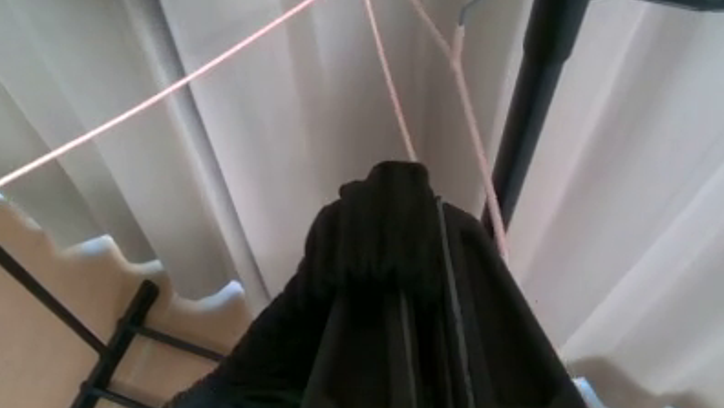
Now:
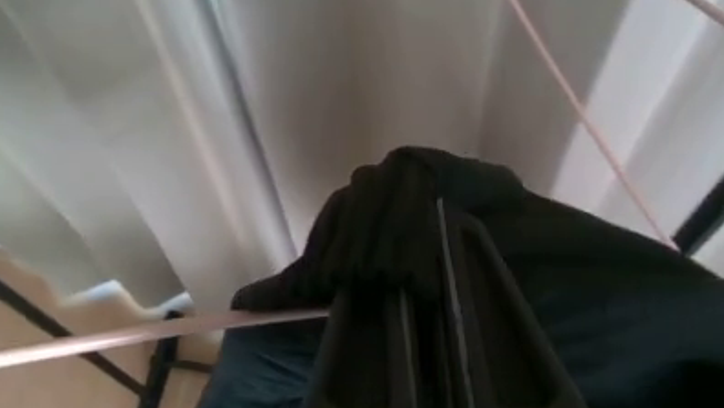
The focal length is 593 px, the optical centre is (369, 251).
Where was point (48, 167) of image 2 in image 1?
[28, 119]
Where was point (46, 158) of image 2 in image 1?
[26, 110]
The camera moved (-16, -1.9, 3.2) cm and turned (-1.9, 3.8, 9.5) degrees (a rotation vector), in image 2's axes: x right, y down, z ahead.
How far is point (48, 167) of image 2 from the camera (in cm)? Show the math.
In image 1: (28, 119)
Lens distortion: small
Corrected for the turn = (28, 119) rotated by (1.9, -3.8, -9.5) degrees = (-49, 157)
Parallax in x = -49 − 48 = -97 px
Pixels from centre = -49 − 369 = -418 px
Depth = (focal length × move right − pixels from centre × move ahead) ÷ parallax = (593 × (-16) − (-418) × 3.2) ÷ (-97) = (-9488 − (-1337.6)) ÷ (-97) = -8150.4 ÷ (-97) = 84.0 cm
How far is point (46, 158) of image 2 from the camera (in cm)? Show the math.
In image 1: (26, 110)
Lens distortion: small
Corrected for the turn = (26, 110) rotated by (1.9, -3.8, -9.5) degrees = (-53, 148)
Parallax in x = -53 − 46 = -99 px
Pixels from centre = -53 − 369 = -422 px
Depth = (focal length × move right − pixels from centre × move ahead) ÷ parallax = (593 × (-16) − (-422) × 3.2) ÷ (-99) = (-9488 − (-1350.4)) ÷ (-99) = -8137.6 ÷ (-99) = 82.2 cm
